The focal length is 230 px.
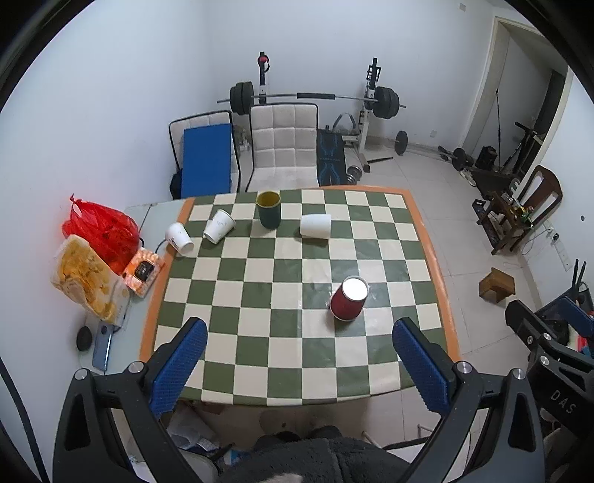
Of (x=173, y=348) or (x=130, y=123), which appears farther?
(x=130, y=123)

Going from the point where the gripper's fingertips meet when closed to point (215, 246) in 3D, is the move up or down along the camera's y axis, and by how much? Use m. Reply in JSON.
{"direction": "up", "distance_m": 0.051}

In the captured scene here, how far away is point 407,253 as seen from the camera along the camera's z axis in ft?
2.206

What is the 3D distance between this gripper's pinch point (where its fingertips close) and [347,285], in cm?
38.5

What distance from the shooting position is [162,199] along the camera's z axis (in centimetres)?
113.9

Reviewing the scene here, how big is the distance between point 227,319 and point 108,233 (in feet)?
1.565

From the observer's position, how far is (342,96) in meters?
1.732

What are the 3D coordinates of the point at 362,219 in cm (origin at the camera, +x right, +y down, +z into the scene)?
(22.1, -11.3, 75.1)

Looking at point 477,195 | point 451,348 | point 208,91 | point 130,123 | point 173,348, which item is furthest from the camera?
point 477,195

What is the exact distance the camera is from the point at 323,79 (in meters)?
1.746

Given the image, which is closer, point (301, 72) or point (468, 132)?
point (301, 72)

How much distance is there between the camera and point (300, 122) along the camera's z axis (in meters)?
1.183

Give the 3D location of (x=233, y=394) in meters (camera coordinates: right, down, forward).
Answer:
(-0.154, 0.337, 0.446)

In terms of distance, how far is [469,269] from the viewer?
146.8cm

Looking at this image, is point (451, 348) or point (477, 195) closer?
point (451, 348)

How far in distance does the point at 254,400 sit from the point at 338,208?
645 millimetres

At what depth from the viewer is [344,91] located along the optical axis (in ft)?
6.085

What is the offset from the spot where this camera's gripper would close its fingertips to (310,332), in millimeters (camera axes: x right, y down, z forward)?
(32, 165, 410)

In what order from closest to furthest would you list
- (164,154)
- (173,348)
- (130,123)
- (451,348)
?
(173,348) → (451,348) → (130,123) → (164,154)

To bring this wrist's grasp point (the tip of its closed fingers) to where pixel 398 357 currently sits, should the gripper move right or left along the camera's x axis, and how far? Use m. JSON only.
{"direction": "right", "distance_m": 0.255}

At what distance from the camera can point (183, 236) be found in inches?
24.92

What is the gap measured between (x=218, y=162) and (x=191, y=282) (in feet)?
2.694

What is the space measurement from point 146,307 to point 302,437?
96.9cm

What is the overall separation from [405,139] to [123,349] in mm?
2904

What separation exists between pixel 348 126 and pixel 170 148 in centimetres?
185.4

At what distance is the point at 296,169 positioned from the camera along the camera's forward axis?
1.376 metres

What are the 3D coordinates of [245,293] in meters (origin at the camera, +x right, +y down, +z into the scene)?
(-0.142, 0.111, 0.599)
